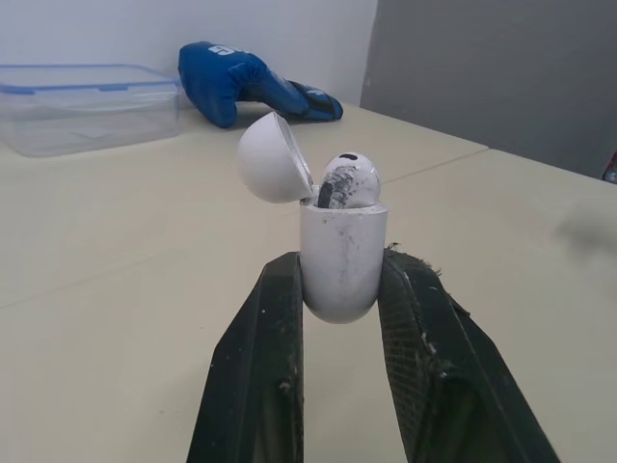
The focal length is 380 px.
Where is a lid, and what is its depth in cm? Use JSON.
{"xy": [273, 166], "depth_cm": 8.1}
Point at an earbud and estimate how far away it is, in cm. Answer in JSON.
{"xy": [350, 183], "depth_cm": 8.2}
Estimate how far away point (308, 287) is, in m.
0.087
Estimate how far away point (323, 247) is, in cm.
8.1
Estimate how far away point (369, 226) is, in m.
0.080
